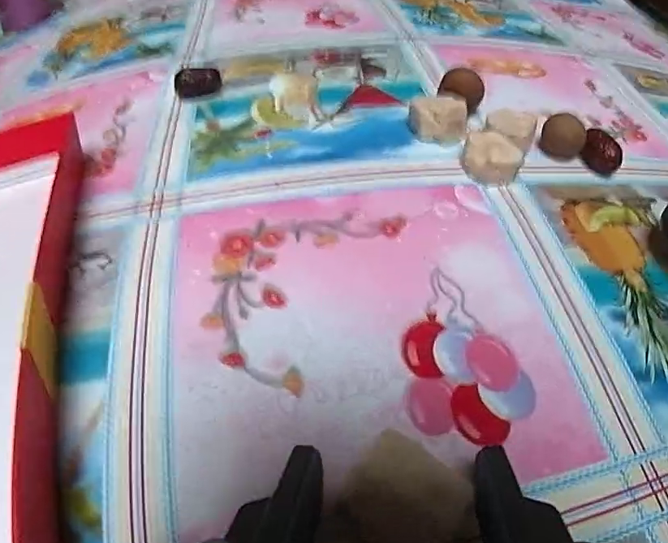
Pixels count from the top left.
pixel column 547, row 514 vs the red tray, which is further away
Answer in a sentence. Answer: The farther one is the red tray.
Find a pale chunk and give the pixel. Answer: column 400, row 492
